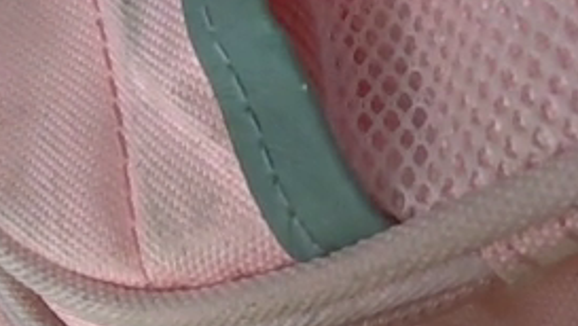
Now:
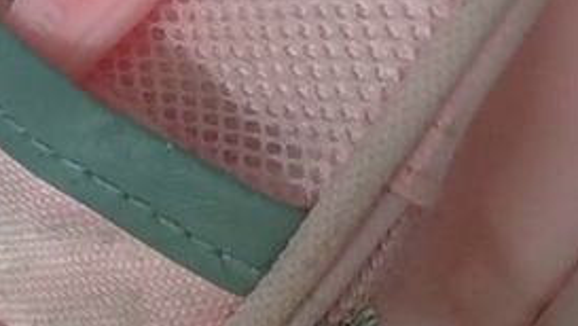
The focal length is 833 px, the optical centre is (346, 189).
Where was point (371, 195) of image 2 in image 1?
moved
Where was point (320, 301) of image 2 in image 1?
moved
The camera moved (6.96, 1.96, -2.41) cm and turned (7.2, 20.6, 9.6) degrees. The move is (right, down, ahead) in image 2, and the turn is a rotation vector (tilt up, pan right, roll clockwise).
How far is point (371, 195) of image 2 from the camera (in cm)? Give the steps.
In image 1: it moved, so can't triangulate
Depth by eye ≈ 8.0 cm
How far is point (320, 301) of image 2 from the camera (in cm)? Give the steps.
In image 1: it moved, so can't triangulate
Depth by eye ≈ 8.3 cm
